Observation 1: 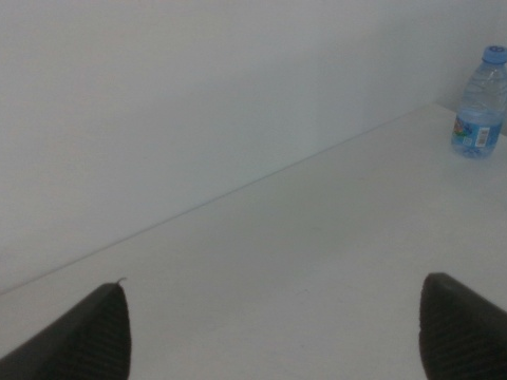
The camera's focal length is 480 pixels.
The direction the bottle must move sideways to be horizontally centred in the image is left.
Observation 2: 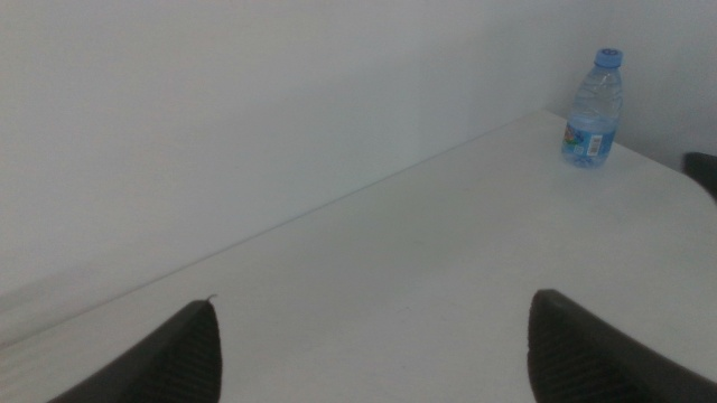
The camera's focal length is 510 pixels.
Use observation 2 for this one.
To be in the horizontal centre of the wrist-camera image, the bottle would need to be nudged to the left.
